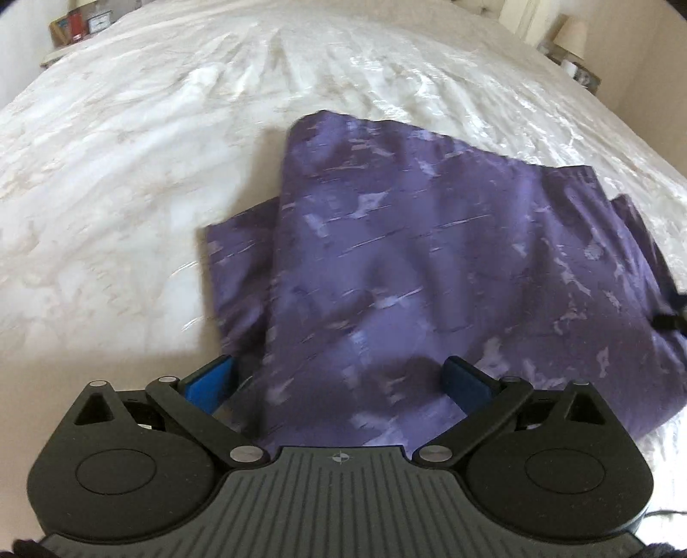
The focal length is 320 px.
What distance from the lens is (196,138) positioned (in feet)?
0.769

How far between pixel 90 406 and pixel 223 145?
22.9cm

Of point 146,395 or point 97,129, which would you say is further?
point 97,129

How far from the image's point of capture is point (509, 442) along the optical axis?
0.059m

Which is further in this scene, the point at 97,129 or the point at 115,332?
the point at 97,129

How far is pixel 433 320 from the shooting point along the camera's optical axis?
15.2 centimetres

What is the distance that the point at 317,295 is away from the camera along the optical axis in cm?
14.6

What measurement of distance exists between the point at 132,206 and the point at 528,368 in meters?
0.270

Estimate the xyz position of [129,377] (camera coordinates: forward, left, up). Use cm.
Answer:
(13.1, 11.0, -4.6)

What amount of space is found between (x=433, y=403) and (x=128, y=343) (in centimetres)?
15.6

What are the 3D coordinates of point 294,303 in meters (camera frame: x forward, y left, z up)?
(0.143, 0.023, -0.007)

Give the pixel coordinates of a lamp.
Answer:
(573, 38)

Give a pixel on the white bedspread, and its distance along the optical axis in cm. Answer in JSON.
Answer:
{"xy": [150, 150], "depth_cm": 21.7}

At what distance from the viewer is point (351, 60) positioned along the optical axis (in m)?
0.399

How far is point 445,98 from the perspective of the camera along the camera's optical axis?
379 millimetres

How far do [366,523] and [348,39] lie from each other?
65.1 cm

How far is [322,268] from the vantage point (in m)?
0.152

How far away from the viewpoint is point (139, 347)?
0.140m
